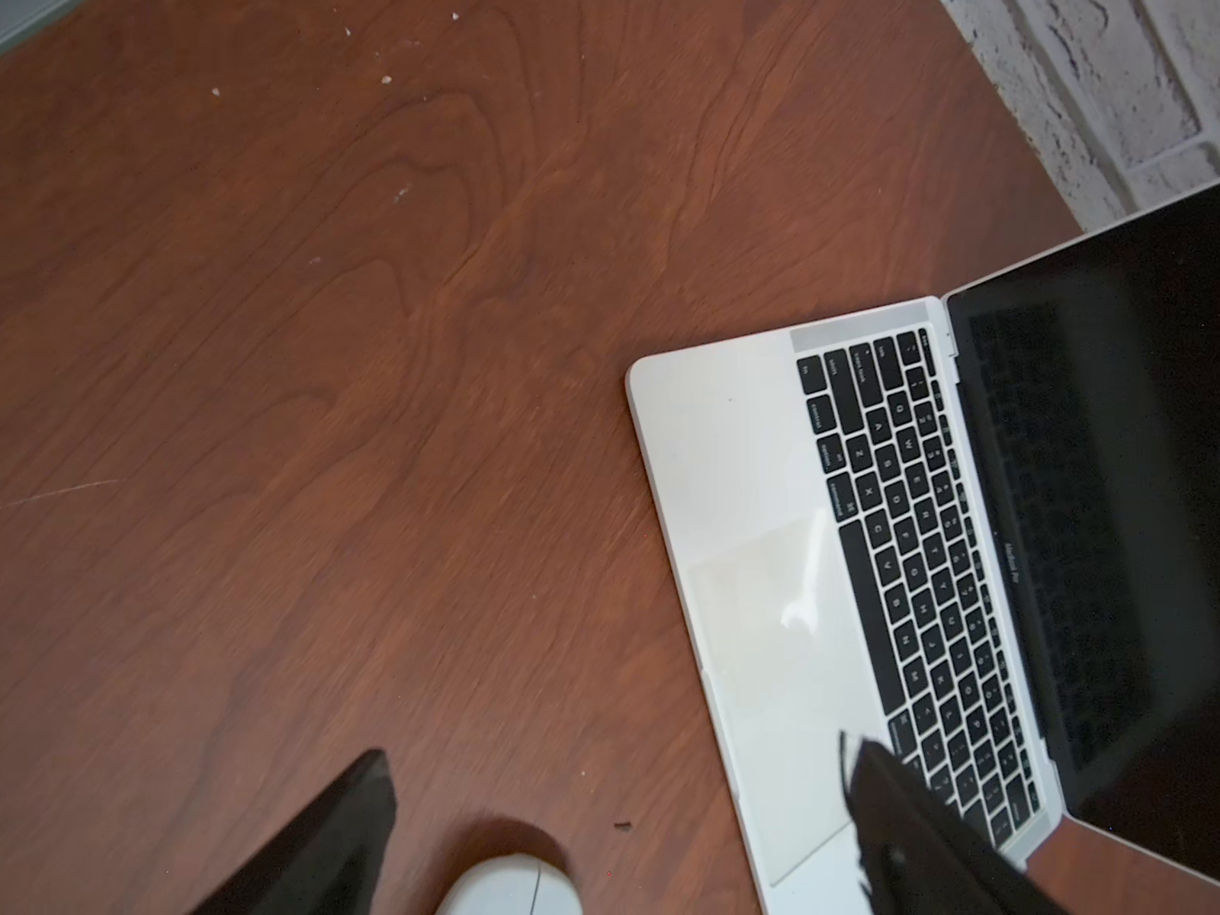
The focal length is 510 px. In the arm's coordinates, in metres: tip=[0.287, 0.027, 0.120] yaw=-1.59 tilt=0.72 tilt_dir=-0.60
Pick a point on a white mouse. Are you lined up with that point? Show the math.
White mouse: pixel (513, 884)
Spot straight below the gripper: (504, 646)
Gap right in the image ≈ 0.001 m
Gap up in the image ≈ -0.069 m
Image right, in the arm's axes = (cos(yaw), sin(yaw)) = (cos(-1.59), sin(-1.59)) = (-0.019, -1.000)
Image up, in the arm's axes = (-sin(yaw), cos(yaw)) = (1.000, -0.019)
Move = gap right · image right + gap up · image up = 0.001 · (-0.019, -1.000) + (-0.069) · (1.000, -0.019) = (-0.069, 0.000) m
Target = tip + move = (0.287, 0.027) + (-0.069, 0.000) = (0.218, 0.027) m
Length of the move = √((-0.069)² + 0.000²) = 0.069 m
Lined up (within 0.02 m)? 0.069 ≥ 0.02, so no
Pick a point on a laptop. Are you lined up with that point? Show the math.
Laptop: pixel (1012, 500)
Spot straight below the gripper: (504, 646)
Gap right in the image ≈ 0.296 m
Gap up in the image ≈ 0.055 m
Image right, in the arm's axes = (cos(yaw), sin(yaw)) = (cos(-1.59), sin(-1.59)) = (-0.019, -1.000)
Image up, in the arm's axes = (-sin(yaw), cos(yaw)) = (1.000, -0.019)
Move = gap right · image right + gap up · image up = 0.296 · (-0.019, -1.000) + 0.055 · (1.000, -0.019) = (0.049, -0.297) m
Target = tip + move = (0.287, 0.027) + (0.049, -0.297) = (0.336, -0.270) m
Length of the move = √(0.049² + (-0.297)²) = 0.301 m
Lined up (within 0.02 m)? 0.301 ≥ 0.02, so no
